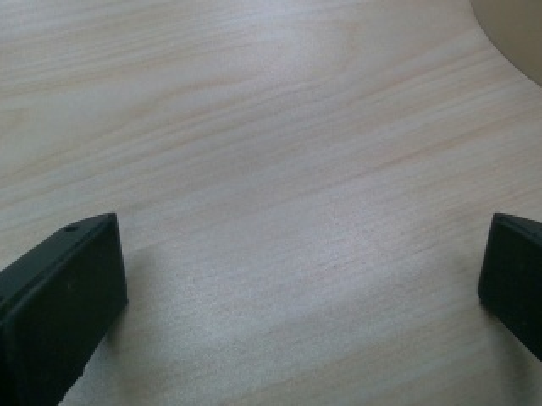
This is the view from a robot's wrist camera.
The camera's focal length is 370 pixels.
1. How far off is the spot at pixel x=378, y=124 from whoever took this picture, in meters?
Its depth is about 0.153 m.
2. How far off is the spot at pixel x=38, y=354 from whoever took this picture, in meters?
Its depth is about 0.062 m.
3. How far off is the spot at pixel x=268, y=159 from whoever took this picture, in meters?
Its depth is about 0.144 m.
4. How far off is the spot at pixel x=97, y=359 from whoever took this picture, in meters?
Its depth is about 0.094 m.
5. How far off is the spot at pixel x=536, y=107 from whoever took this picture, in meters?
Its depth is about 0.161 m.
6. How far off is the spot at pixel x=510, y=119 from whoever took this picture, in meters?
Its depth is about 0.157 m.
